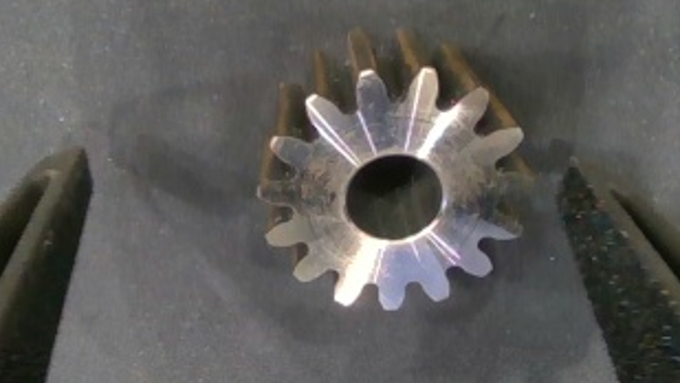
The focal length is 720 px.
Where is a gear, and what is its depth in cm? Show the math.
Location: (401, 157)
Edge pixels: (267, 182), (507, 192)
Size in the image = √((507 - 267)² + (192 - 182)²) = 240 px
True size ≈ 3.8 cm
Depth = focal length × true size / size in the image = 720 × 3.8 / 240 = 11.4 cm
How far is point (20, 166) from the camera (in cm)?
14.1
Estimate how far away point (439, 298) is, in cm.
12.2
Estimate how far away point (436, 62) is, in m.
0.126
